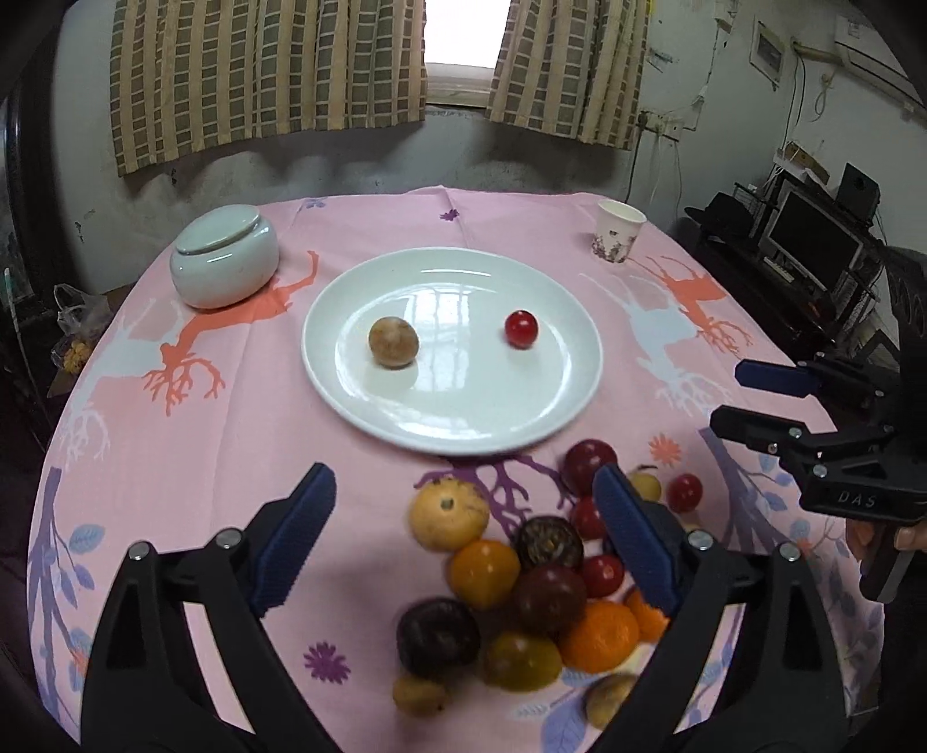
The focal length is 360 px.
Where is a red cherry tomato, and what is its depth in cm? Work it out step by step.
Pixel: (519, 325)
Edges: (521, 310), (521, 348)
Size in pixels = 348 − 310 = 38 px
True size ≈ 3.4 cm
Depth = focal length × true size / size in pixels = 360 × 3.4 / 38 = 32.2 cm
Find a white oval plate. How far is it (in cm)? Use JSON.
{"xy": [471, 393], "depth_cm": 28.1}
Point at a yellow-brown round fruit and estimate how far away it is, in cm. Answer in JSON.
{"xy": [449, 513], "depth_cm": 18.9}
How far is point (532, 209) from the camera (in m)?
0.553
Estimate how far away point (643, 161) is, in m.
0.992
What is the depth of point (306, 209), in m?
0.490
